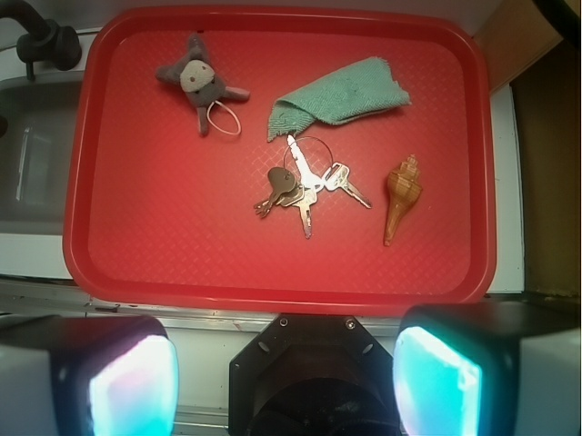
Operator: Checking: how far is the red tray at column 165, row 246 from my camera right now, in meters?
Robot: Roughly 0.299 meters from the viewpoint.
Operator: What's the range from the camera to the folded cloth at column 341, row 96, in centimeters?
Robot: 30.1 centimeters or so.
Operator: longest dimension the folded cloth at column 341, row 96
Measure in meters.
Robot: My estimate is 0.133 meters.
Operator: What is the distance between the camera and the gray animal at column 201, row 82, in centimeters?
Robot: It's roughly 26.9 centimeters from the lens.
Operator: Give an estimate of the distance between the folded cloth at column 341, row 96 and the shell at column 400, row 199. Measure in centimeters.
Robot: 11.9 centimeters
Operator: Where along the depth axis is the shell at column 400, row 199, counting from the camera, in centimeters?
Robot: Roughly 28.7 centimeters from the viewpoint.
